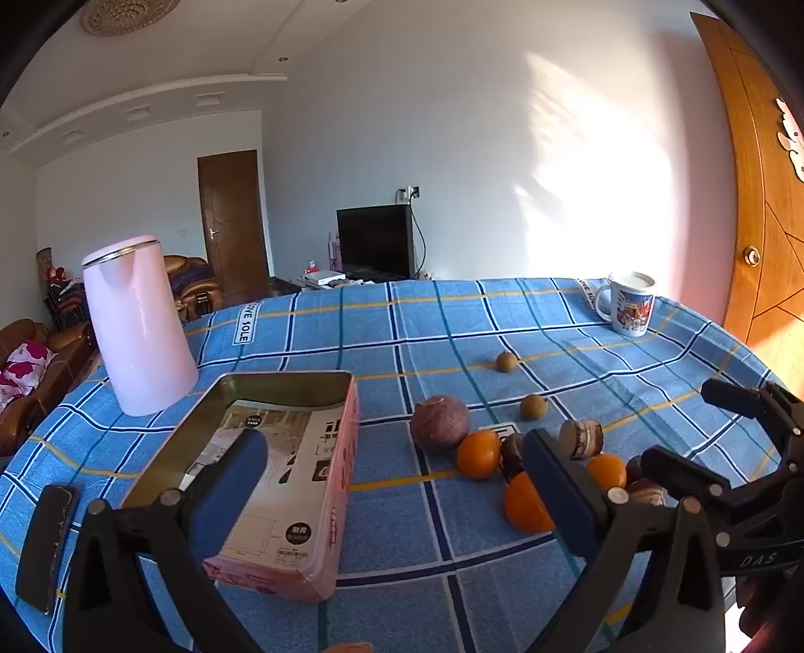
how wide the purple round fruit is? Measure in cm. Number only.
4.8
